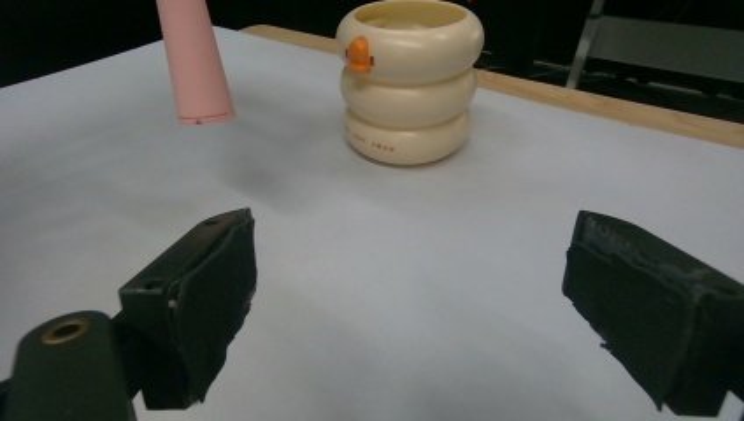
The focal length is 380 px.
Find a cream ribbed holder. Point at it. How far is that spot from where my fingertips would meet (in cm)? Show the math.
Where the fingertips would meet: at (401, 232), depth: about 11.2 cm
Cream ribbed holder: at (409, 39), depth: about 23.3 cm
Forward = object depth - fingertip depth = 23.3 - 11.2 = 12.1 cm
Right of the fingertips: about 1.5 cm
Down from the fingertips: about -11.1 cm
Straight-line distance = sqrt(forward^2 + right^2 + down^2) = sqrt(12.1^2 + 1.5^2 + (-11.1)^2) = 16.5 cm
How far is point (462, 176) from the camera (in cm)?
28.4
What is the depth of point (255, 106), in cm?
38.1
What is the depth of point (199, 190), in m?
0.280
